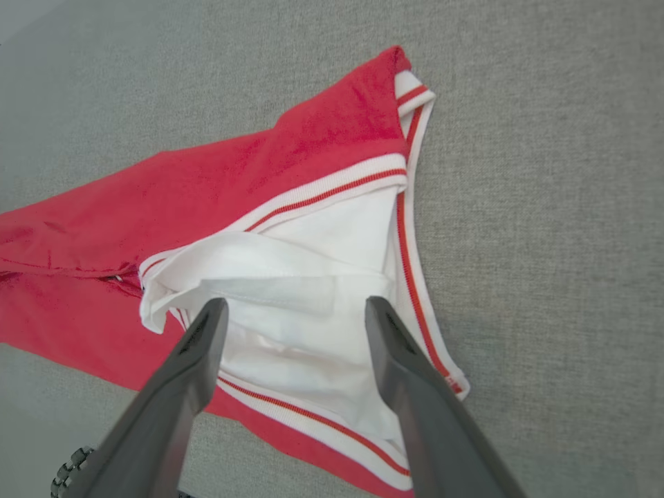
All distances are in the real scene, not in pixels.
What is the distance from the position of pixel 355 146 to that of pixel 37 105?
0.38 meters

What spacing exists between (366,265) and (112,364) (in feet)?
0.62

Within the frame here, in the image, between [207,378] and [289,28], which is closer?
[207,378]

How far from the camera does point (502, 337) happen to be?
0.15 metres

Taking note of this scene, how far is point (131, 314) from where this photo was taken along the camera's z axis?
0.21 meters

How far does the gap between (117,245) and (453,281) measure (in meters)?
0.21

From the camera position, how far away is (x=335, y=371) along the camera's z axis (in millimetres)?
143

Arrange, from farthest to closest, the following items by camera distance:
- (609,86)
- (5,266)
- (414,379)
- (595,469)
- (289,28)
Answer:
(5,266) > (289,28) > (609,86) > (595,469) > (414,379)

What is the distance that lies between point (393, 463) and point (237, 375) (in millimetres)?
77

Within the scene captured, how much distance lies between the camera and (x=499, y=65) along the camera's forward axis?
0.17 meters

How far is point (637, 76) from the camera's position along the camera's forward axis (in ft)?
0.50

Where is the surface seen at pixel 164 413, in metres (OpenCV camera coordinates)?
(-0.034, 0.034, 0.064)

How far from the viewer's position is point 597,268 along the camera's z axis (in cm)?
14.5

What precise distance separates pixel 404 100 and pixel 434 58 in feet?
0.10

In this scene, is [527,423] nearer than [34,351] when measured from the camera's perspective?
Yes

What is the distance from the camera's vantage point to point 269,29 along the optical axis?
0.737 ft

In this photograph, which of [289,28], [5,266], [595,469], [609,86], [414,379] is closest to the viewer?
[414,379]

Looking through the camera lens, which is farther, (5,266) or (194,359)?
(5,266)

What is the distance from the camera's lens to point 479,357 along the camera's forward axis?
151mm

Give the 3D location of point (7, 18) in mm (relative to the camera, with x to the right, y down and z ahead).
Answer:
(-787, -569, 746)

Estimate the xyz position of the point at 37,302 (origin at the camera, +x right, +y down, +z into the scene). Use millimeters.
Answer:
(-246, 44, 252)

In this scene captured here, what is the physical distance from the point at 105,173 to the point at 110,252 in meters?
0.08

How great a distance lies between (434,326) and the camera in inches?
5.98
